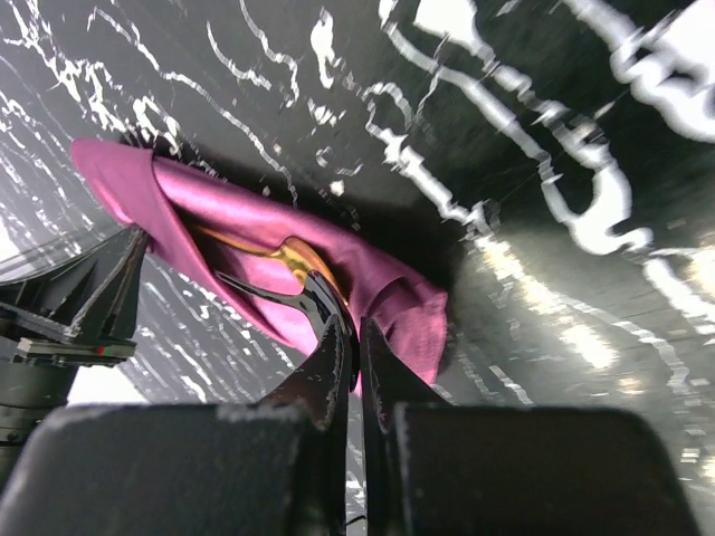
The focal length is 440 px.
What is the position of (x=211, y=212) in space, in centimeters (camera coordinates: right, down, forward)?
(-7.7, -3.1, 22.3)

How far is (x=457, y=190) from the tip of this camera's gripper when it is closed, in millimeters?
59

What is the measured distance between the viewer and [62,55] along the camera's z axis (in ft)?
0.909

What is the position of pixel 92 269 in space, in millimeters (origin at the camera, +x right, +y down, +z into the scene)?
(-183, -2, 294)

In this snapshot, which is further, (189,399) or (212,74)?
(189,399)

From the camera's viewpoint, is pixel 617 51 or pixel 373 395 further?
pixel 617 51

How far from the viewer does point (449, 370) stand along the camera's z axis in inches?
7.83

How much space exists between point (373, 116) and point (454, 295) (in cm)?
7.5

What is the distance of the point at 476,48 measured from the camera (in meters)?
0.124

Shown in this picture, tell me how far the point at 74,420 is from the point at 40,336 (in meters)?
0.310

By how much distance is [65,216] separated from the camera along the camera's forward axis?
1.462 ft

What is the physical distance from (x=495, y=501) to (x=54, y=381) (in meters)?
0.341

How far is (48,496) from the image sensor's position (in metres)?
0.030

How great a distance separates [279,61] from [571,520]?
0.585ft

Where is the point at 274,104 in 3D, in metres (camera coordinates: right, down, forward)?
(-0.037, -0.071, 0.183)

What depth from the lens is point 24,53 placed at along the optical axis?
31.1 centimetres

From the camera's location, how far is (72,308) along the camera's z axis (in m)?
0.287

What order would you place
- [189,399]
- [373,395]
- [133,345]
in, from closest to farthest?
[373,395] → [133,345] → [189,399]

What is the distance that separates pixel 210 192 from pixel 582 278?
0.567 ft

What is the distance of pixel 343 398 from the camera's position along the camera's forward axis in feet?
0.278

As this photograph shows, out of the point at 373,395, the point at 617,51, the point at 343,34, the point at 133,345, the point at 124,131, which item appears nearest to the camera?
the point at 373,395

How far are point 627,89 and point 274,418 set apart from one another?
0.384 feet

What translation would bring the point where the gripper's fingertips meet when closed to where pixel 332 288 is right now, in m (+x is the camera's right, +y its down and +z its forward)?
(-0.009, -0.014, 0.007)

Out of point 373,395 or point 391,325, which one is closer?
point 373,395

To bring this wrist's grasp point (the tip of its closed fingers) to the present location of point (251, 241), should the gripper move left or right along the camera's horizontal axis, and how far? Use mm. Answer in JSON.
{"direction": "left", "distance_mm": 55}

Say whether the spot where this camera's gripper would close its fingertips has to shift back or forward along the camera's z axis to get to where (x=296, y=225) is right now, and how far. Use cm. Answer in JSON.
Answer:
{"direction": "forward", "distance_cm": 4.2}

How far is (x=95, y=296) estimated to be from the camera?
27.9cm
